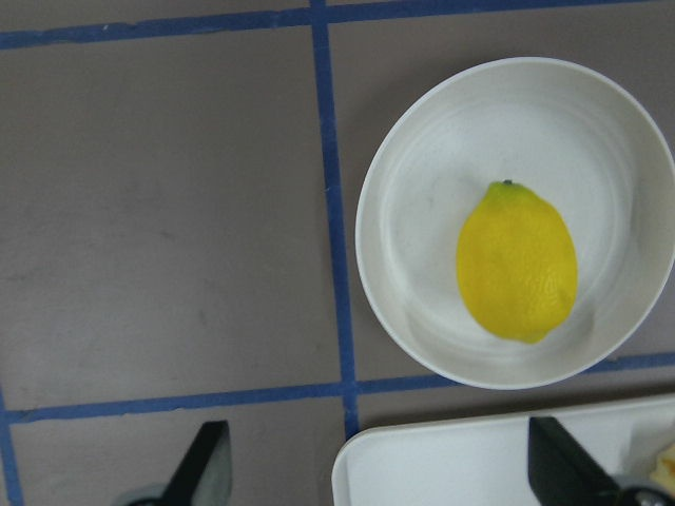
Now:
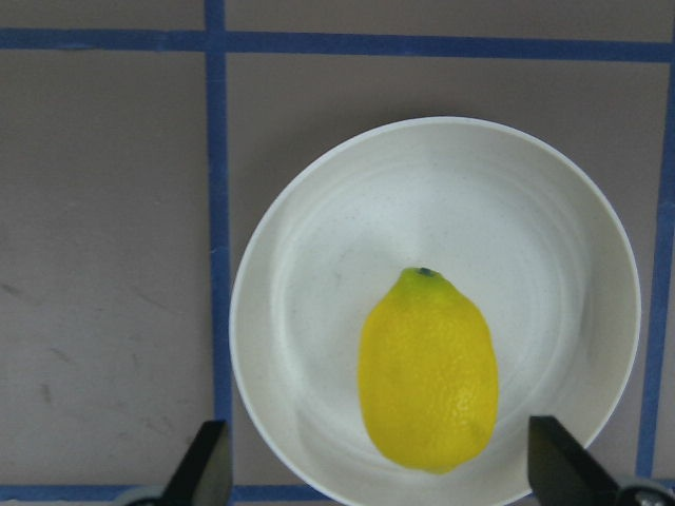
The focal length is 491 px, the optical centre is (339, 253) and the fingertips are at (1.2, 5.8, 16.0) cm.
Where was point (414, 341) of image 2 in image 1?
[510, 232]
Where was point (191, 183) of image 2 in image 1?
[307, 135]
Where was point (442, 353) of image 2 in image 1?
[533, 238]
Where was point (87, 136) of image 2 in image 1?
[220, 103]
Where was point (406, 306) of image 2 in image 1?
[499, 207]
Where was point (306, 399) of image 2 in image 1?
[412, 303]
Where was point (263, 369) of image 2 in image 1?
[378, 280]
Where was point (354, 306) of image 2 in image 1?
[445, 224]
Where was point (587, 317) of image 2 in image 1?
[636, 217]
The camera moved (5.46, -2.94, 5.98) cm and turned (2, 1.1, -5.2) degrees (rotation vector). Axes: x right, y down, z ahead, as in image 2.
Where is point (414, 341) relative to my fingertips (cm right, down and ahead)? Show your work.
Match in image 1: (510, 232)
Lens distortion: small
With the camera's turn undone = (510, 232) rotated by (-2, -1.1, 5.2) degrees = (500, 264)
Disparity in x = 500 - 414 = 86 px
Pixels from centre = 500 - 339 = 161 px
Depth = (focal length · move right - pixels from centre · move ahead) / disparity = (491 · 5.46 - 161 · 5.98) / 86 = (2680.86 - 962.78) / 86 = 1718.08 / 86 = 20.0 cm
Right of the camera = (x - centre x) · depth / focal length = (414 - 339) · 20.0 / 491 = 3.1 cm
Down from the camera = (y - centre y) · depth / focal length = (341 - 253) · 20.0 / 491 = 3.6 cm
Offset = (right, down, depth) - fingertips = (3.1, 3.6, 20.0) - (1.2, 5.8, 16.0) = (1.9, -2.2, 4.0) cm
If I closed now, would that point be between the fingertips? no
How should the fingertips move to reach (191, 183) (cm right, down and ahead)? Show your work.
Match in image 1: (307, 135)
Lens distortion: small
With the camera's turn undone = (307, 135) rotated by (-2, -1.1, 5.2) degrees = (308, 150)
Disparity in x = 308 - 191 = 117 px
Pixels from centre = 308 - 339 = -31 px
Depth = (focal length · move right - pixels from centre · move ahead) / disparity = (491 · 5.46 - (-31) · 5.98) / 117 = (2680.86 - (-185.38)) / 117 = 2866.24 / 117 = 24.5 cm
Right of the camera = (x - centre x) · depth / focal length = (191 - 339) · 24.5 / 491 = -7.4 cm
Down from the camera = (y - centre y) · depth / focal length = (183 - 253) · 24.5 / 491 = -3.5 cm
Offset = (right, down, depth) - fingertips = (-7.4, -3.5, 24.5) - (1.2, 5.8, 16.0) = (-8.6, -9.3, 8.5) cm
If I closed now, would that point be between the fingertips? no
